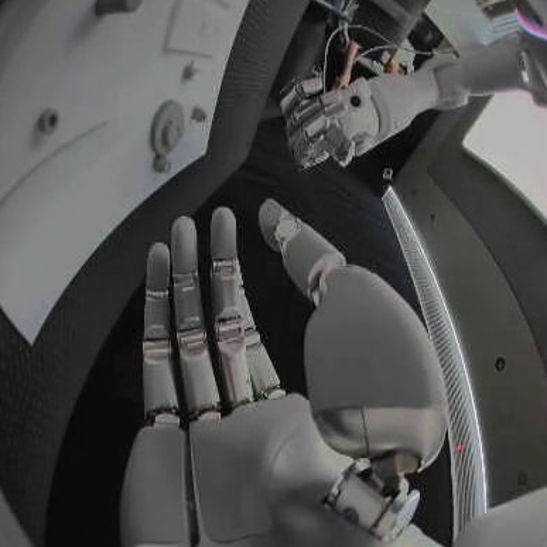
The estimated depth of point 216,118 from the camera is 341 millimetres.
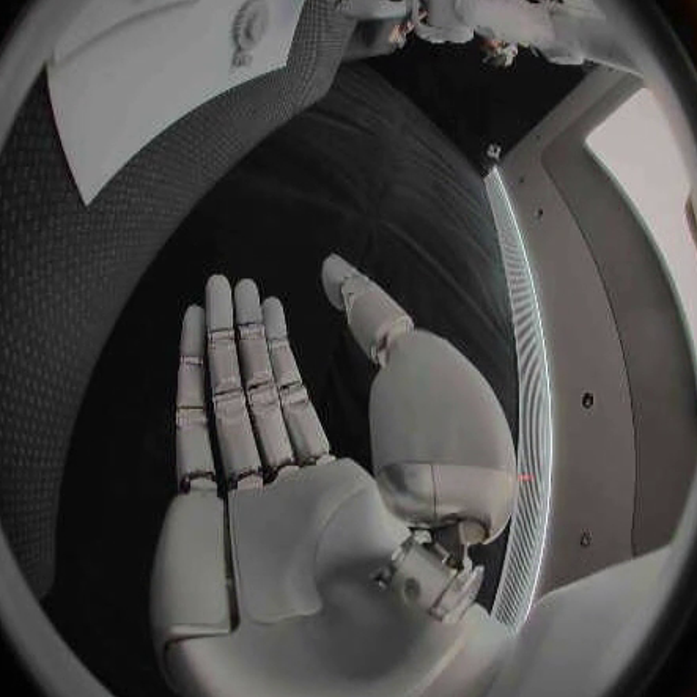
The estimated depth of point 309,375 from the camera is 603 millimetres.
